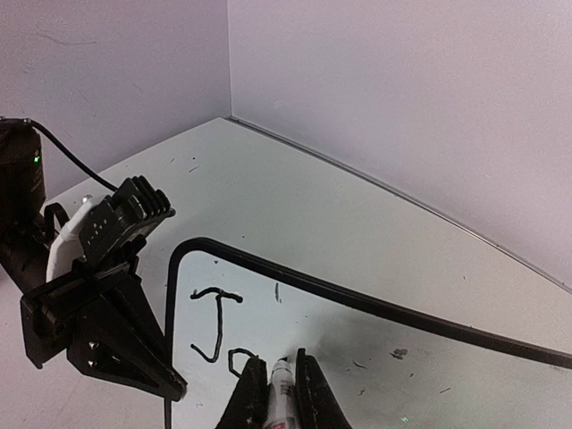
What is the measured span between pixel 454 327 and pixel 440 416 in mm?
50

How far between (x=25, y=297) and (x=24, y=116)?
46.7cm

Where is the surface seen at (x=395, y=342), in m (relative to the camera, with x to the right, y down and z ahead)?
(0.047, 0.051, 0.111)

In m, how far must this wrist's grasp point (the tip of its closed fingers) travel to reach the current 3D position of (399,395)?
0.062

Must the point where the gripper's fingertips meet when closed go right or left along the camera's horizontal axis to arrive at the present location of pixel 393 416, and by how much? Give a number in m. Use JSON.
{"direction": "right", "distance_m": 0.051}

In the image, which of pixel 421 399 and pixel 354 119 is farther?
pixel 354 119

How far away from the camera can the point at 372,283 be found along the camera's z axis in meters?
0.373

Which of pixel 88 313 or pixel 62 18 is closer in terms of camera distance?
pixel 88 313

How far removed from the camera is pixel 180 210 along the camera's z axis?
471 millimetres

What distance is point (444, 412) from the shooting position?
10.7cm

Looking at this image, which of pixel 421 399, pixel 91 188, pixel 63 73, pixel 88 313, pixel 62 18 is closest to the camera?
pixel 421 399

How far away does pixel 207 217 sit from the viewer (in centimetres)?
46.1

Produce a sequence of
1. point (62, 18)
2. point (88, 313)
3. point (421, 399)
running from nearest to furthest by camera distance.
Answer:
1. point (421, 399)
2. point (88, 313)
3. point (62, 18)

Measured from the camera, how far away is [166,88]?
2.005 ft

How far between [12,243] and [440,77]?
1.802ft

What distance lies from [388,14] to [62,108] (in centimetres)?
59.1

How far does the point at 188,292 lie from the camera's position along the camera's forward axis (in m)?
0.145

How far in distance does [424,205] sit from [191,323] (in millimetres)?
487

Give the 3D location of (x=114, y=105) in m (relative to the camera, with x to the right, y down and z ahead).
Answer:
(-0.331, -0.222, 0.535)

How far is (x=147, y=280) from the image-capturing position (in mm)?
367

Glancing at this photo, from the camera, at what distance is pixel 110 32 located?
45.1 centimetres

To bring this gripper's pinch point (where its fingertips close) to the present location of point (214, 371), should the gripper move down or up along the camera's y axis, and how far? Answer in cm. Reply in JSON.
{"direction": "down", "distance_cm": 3.4}

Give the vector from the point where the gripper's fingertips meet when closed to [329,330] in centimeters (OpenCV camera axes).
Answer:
(1.9, -0.3, 2.7)

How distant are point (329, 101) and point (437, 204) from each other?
11.09 inches

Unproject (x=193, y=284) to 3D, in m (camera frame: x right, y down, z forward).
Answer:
(-0.041, 0.034, 0.143)

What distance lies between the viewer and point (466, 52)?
1.136 feet

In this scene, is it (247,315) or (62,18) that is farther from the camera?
(62,18)
